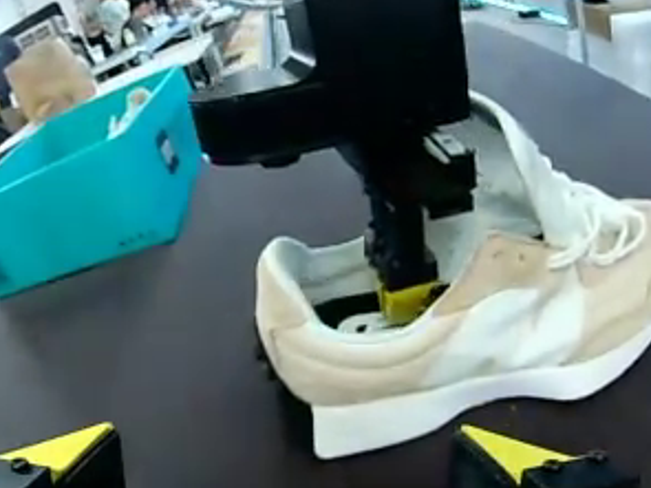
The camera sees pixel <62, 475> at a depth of 67 mm.
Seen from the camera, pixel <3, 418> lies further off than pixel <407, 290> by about 114 mm.
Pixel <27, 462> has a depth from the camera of 62 mm.
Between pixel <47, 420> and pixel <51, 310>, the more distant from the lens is pixel <51, 310>.
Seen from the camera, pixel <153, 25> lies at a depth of 3945 mm.
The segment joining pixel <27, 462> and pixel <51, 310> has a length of 487 mm.
